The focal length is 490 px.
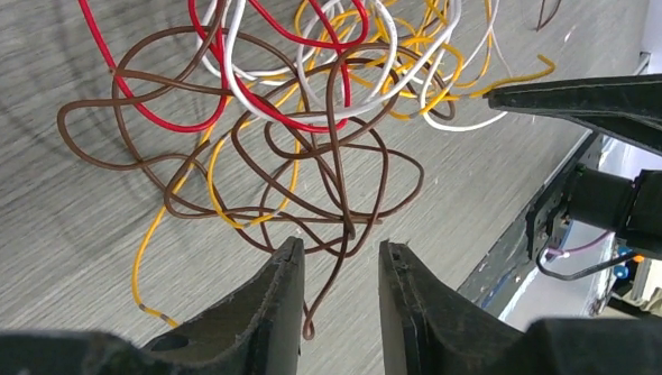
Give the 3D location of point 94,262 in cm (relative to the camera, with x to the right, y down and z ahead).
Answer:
(-8.2, 2.6, 17.2)

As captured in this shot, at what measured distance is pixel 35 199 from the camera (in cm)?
15.3

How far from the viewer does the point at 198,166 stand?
0.19 meters

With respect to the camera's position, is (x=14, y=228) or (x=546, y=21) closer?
(x=14, y=228)

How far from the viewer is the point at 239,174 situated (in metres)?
0.21

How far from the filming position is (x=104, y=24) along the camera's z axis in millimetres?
152

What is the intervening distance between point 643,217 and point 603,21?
21.0 cm

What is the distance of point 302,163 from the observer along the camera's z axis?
23.2 centimetres

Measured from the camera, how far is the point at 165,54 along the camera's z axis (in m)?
0.17

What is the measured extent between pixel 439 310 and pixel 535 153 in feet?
1.38

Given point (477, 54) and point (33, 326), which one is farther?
point (477, 54)

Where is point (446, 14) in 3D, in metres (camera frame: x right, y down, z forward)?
(0.068, -0.103, 0.284)

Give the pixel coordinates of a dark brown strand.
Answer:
[325, 247]

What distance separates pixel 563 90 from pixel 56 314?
0.587 ft

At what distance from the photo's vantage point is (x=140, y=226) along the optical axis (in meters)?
0.18

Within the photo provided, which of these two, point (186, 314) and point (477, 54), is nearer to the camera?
point (186, 314)

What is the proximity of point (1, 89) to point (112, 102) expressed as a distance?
0.03m

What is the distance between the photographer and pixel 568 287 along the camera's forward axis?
2.399ft
